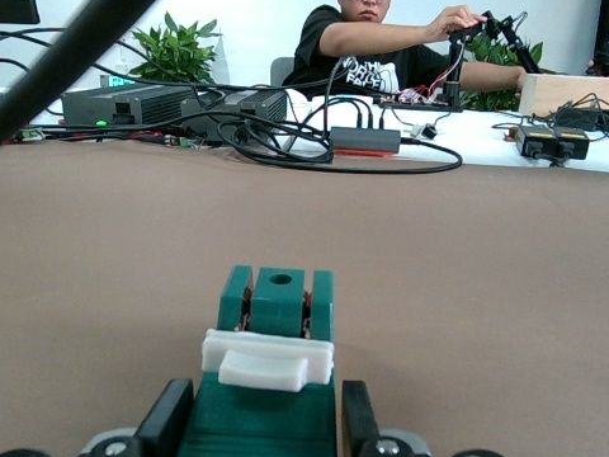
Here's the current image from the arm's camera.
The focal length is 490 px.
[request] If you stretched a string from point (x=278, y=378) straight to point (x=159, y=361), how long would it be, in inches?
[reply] about 4.1 inches
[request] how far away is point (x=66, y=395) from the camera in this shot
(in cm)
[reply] about 19.4 centimetres
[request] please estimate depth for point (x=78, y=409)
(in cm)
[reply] about 18.6 centimetres
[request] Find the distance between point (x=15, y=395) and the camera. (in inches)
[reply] about 7.6 inches
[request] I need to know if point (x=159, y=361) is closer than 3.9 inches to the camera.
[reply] no
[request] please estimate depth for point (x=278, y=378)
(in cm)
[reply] about 13.1 centimetres
